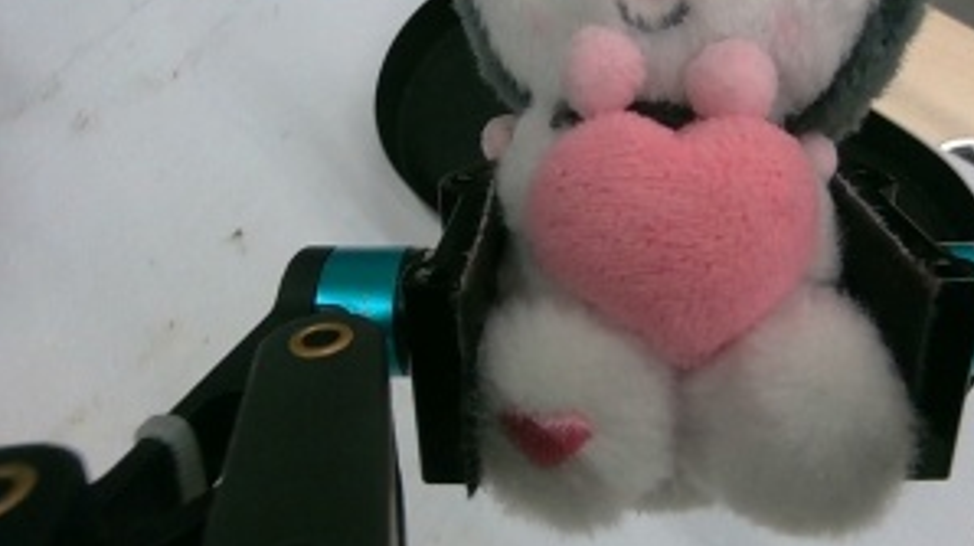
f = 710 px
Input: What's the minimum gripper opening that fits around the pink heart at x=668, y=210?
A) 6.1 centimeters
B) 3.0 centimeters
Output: B
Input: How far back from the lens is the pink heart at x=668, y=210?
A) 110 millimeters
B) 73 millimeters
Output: B
